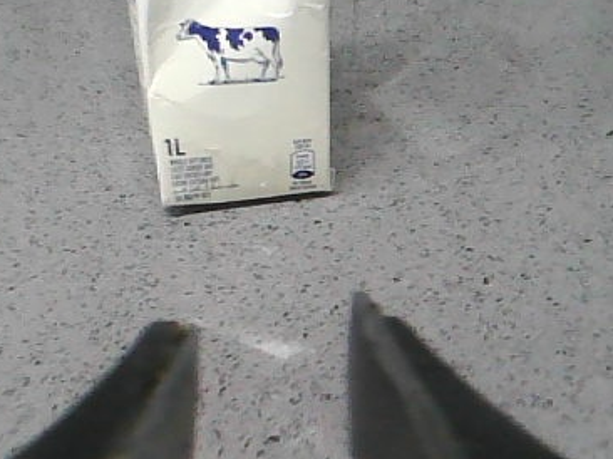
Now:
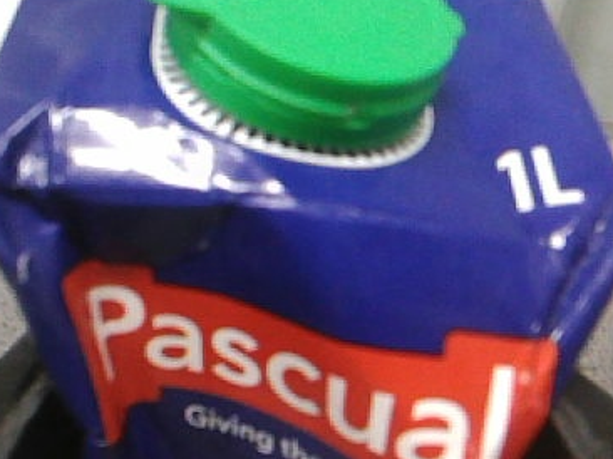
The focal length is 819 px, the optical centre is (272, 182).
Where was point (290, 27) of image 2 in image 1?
out of view
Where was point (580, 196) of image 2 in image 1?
out of view
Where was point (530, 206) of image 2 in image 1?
out of view
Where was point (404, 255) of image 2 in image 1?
out of view
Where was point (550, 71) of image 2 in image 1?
out of view
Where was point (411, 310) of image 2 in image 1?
out of view
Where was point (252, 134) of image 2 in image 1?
out of view
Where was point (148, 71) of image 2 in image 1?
out of view
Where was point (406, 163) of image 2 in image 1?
out of view
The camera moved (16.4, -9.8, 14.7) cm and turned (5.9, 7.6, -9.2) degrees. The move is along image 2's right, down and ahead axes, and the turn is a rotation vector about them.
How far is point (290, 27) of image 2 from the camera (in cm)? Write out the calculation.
In image 1: out of view, so can't triangulate
Estimated depth ≈ 6.9 cm
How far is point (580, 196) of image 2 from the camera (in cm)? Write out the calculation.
In image 1: out of view, so can't triangulate
Estimated depth ≈ 7.3 cm
